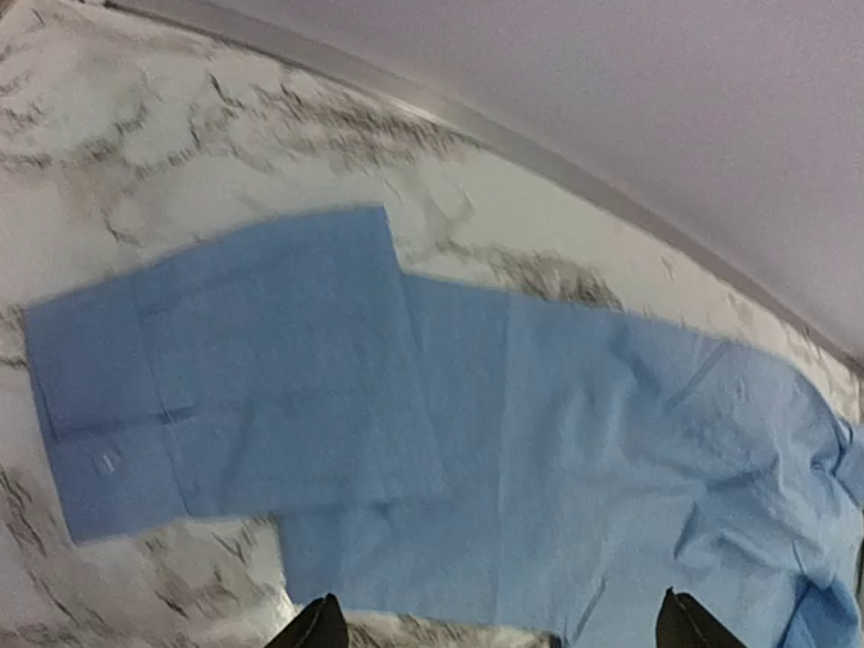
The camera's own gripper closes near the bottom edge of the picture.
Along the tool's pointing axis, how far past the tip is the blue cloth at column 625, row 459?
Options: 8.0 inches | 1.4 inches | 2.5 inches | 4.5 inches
8.0 inches
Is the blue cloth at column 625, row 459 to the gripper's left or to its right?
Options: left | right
right
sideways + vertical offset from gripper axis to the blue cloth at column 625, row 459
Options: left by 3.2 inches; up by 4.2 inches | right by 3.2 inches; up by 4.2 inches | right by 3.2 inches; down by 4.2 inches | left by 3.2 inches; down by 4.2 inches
right by 3.2 inches; down by 4.2 inches
